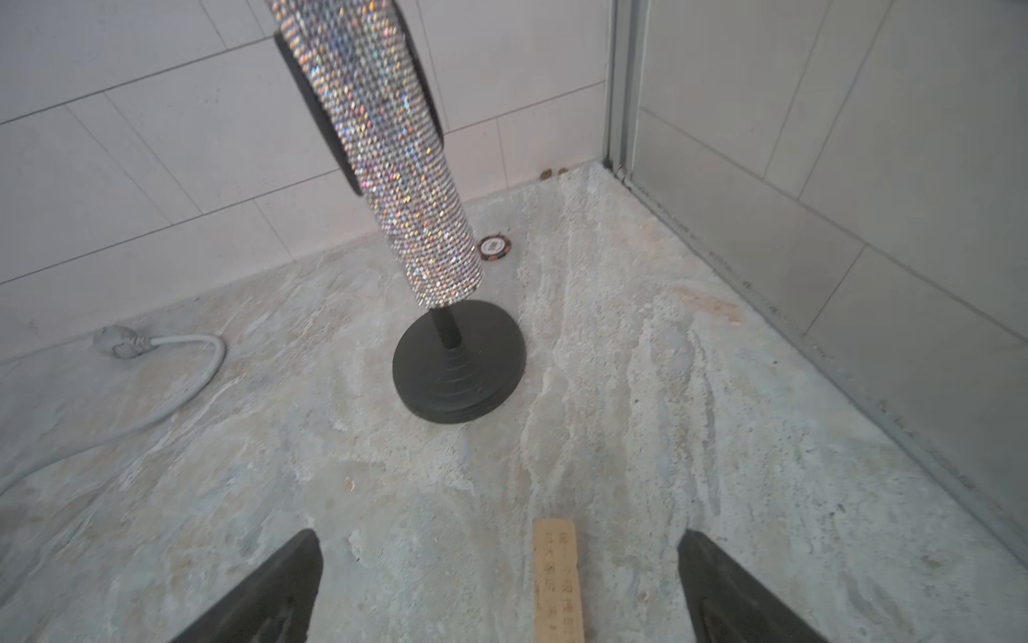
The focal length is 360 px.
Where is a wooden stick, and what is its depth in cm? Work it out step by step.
Position in the image: (556, 578)
Edge pixels: (534, 580), (579, 580)
Span in pixels = 579 - 534 = 45 px
Real span: about 2.4 cm
Distance from the camera = focal length * real span / span in pixels = 360 * 2.4 / 45 = 19.2 cm
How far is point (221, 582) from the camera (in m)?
0.237
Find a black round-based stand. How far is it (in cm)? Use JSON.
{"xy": [460, 361], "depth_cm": 28.5}
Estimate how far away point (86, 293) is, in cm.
43.7
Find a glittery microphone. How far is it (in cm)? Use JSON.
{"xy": [388, 138], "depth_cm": 13.2}
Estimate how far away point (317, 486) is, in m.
0.266
